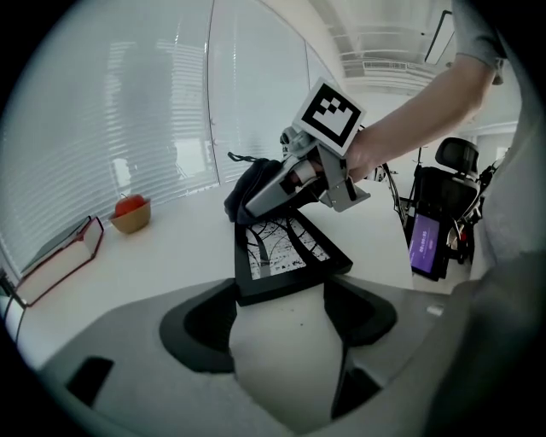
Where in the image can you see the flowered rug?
I can't spot any flowered rug.
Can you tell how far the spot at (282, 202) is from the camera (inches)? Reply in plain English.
The distance between the lens and the spot at (282, 202) is 6.3 inches.
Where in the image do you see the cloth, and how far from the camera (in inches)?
(252, 183), 6.4 inches
